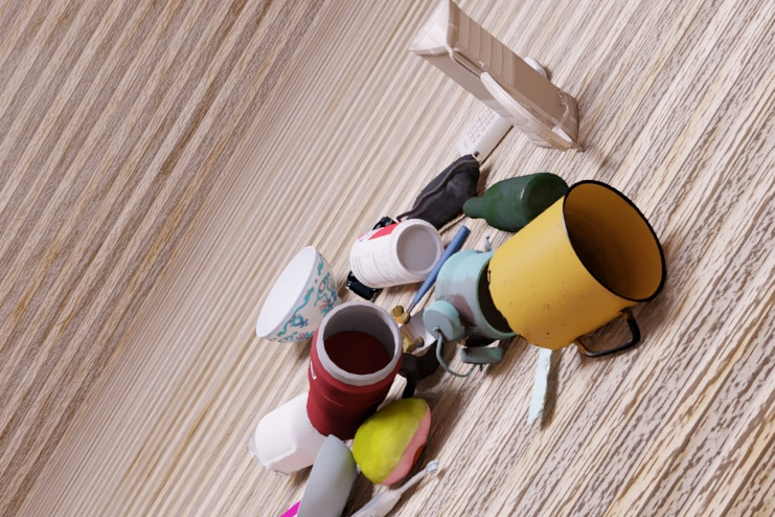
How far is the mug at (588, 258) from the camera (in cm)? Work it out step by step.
Edge pixels: (488, 268), (666, 268)
Real size across the line of sight ~ 13.5 cm
Size in pixels = 666 - 488 = 178 px
Focal length ~ 960 px
Depth = focal length * real size / size in pixels = 960 * 13.5 / 178 = 72.8 cm
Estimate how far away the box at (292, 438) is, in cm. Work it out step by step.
Edge pixels: (260, 464), (325, 436)
Real size across the line of sight ~ 8.2 cm
Size in pixels = sqrt((325 - 260)**2 + (464 - 436)**2) = 71 px
Depth = focal length * real size / size in pixels = 960 * 8.2 / 71 = 110.9 cm
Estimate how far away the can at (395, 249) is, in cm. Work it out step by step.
Edge pixels: (349, 252), (442, 252)
Real size across the line of sight ~ 11.0 cm
Size in pixels = 442 - 349 = 93 px
Depth = focal length * real size / size in pixels = 960 * 11.0 / 93 = 113.5 cm
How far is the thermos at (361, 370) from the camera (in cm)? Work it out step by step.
Edge pixels: (381, 307), (318, 433)
Real size across the line of sight ~ 13.8 cm
Size in pixels = sqrt((381 - 318)**2 + (433 - 307)**2) = 141 px
Depth = focal length * real size / size in pixels = 960 * 13.8 / 141 = 94.0 cm
